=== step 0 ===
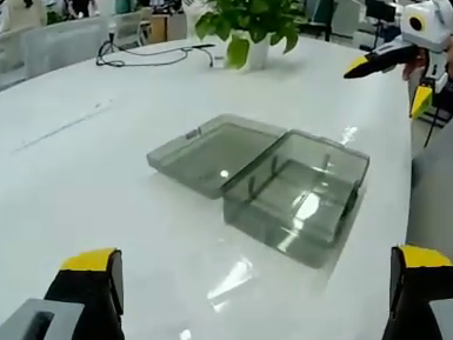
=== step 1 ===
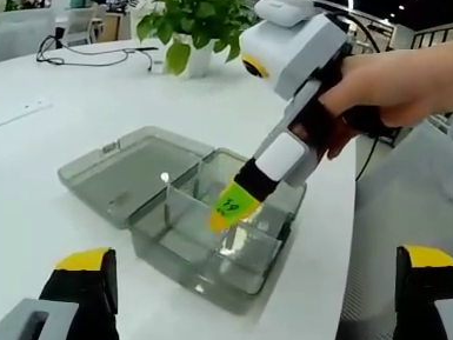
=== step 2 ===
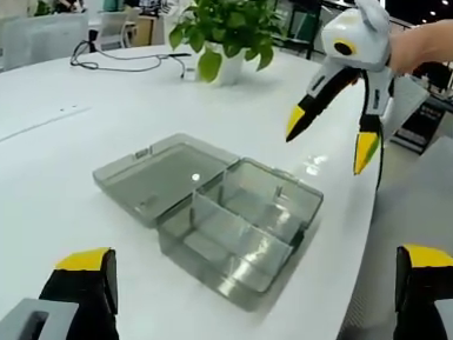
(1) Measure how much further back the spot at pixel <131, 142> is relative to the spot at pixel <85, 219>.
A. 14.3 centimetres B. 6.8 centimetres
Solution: A
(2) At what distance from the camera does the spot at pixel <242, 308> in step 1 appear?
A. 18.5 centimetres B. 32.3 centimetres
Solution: A
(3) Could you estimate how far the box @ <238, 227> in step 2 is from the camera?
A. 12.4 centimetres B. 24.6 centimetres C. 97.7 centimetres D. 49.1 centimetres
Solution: B
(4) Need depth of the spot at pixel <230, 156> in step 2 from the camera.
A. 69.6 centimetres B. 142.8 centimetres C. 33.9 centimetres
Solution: C
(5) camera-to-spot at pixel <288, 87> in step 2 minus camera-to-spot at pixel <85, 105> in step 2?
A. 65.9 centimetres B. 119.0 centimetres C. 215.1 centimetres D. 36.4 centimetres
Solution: D
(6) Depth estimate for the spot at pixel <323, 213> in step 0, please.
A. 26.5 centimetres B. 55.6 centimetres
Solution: A
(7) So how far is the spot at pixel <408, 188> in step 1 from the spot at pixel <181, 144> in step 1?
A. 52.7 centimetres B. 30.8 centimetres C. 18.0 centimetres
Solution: B
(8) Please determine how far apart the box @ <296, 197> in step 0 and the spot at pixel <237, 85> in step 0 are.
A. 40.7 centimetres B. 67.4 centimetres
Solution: A
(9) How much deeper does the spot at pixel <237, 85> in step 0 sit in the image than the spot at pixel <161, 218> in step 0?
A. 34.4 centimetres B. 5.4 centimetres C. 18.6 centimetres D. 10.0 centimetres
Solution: A
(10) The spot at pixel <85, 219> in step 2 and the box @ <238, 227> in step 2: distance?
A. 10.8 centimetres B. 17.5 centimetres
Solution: B
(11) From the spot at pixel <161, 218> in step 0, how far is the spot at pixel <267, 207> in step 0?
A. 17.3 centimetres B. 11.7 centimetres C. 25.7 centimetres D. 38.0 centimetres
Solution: B
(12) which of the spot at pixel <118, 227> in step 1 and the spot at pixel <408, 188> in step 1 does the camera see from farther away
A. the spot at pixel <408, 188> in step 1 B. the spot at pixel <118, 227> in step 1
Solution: A
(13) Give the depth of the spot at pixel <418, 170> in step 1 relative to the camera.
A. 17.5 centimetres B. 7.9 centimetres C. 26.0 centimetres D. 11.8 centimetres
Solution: C
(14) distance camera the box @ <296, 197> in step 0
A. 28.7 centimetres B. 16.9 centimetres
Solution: A
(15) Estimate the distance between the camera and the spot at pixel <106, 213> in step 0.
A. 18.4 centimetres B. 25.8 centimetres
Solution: B
